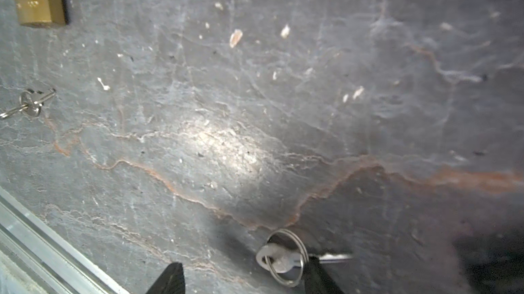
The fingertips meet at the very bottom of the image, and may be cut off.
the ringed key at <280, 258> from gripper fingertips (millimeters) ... 19
